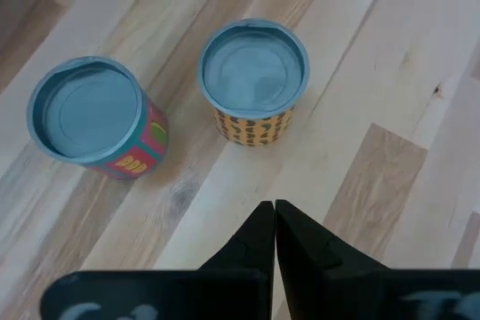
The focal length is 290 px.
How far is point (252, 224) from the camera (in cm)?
8.2
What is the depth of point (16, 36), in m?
0.23
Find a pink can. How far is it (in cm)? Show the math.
Location: (93, 112)
Edges: (85, 167), (116, 62)
Size in the image = sqrt((116 - 85)^2 + (167 - 62)^2) = 109 px
Real size: about 6.3 cm
Distance = focal length * real size / size in the image = 290 * 6.3 / 109 = 16.8 cm
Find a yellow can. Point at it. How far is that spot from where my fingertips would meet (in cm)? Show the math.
Where the fingertips would meet: pixel (273, 213), depth: about 11.0 cm
Yellow can: pixel (253, 82), depth: about 16.8 cm
Ahead = object depth - fingertip depth = 16.8 - 11.0 = 5.8 cm
Right of the fingertips: about -0.6 cm
Down from the fingertips: about -6.6 cm
Total distance = sqrt(ahead^2 + right^2 + down^2) = sqrt(5.8^2 + (-0.6)^2 + (-6.6)^2) = 8.8 cm
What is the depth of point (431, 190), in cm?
20.6
